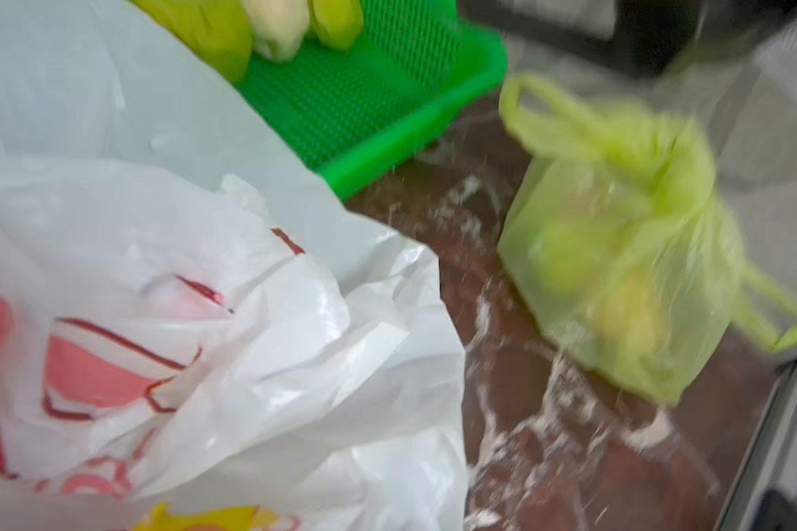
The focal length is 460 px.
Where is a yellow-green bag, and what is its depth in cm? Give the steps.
Position in the image: (629, 267)
Endpoints: (526, 74), (703, 365)
Apparent size = √((703 − 526)² + (365 − 74)²) = 341 px
True size ≈ 25.2 cm
Depth = focal length × true size ÷ apparent size = 460 × 25.2 ÷ 341 = 34.0 cm
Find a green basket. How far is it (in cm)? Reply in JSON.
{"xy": [358, 107], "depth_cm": 46.5}
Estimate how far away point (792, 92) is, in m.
0.392
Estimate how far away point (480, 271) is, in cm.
43.2
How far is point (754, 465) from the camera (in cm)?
44.7
